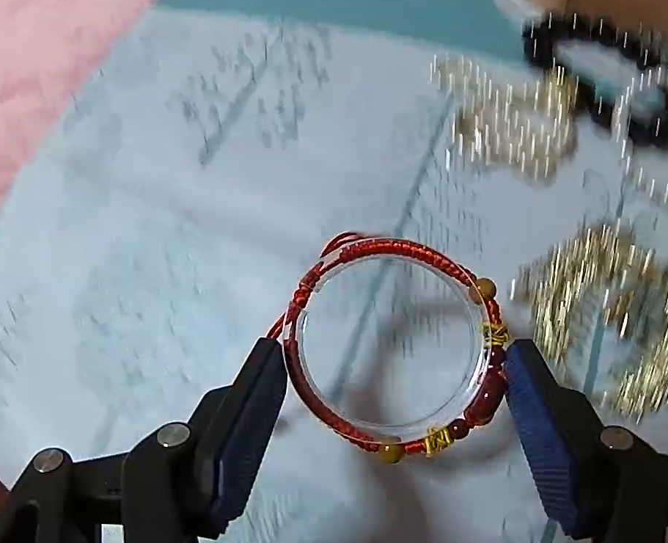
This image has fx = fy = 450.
> What's the distance to the spot at [20, 263] from the camera position in millimetres? Answer in a sentence.
By my estimate, the spot at [20, 263] is 204 millimetres from the camera.
> Which is further off, the spot at [567, 495] or the spot at [611, 237]? Answer in a sentence.
Of the pair the spot at [567, 495] and the spot at [611, 237], the one farther out is the spot at [611, 237].
> Farther one, the spot at [91, 284] or the spot at [372, 410]? Answer in a sentence.
Looking at the spot at [91, 284] and the spot at [372, 410], the one further back is the spot at [91, 284].
> Estimate how far from the lens the spot at [562, 72] is. [millimetres] Answer in a sentence.
Looking through the camera, the spot at [562, 72] is about 187 millimetres away.
> Distance, the spot at [372, 410] to the spot at [154, 216] in millimetres? Answer in a sentence.
The segment joining the spot at [372, 410] and the spot at [154, 216] has a length of 129 millimetres.
> What depth does the camera see the spot at [154, 216] at in millimetres? Answer in a sentence.
The camera sees the spot at [154, 216] at a depth of 197 millimetres.
> For the log: distance between the spot at [611, 237] and the spot at [562, 72] in millimetres? Answer in a sentence.
The actual distance between the spot at [611, 237] and the spot at [562, 72] is close to 92 millimetres.
